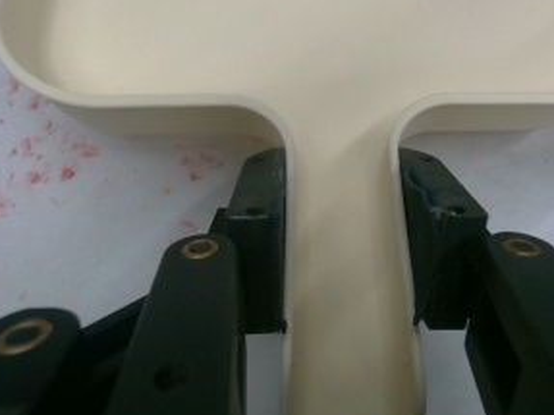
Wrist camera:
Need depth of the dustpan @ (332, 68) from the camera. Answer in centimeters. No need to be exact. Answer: Depth: 11 centimeters.
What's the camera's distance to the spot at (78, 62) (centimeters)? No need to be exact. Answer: About 12 centimeters.
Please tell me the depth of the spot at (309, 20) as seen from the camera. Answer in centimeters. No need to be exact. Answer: Roughly 12 centimeters from the viewpoint.
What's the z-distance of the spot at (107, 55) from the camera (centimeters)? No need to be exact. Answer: Looks like 12 centimeters.
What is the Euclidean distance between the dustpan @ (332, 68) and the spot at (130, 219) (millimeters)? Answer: About 74 millimeters, straight-line.
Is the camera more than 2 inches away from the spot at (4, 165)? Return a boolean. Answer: true
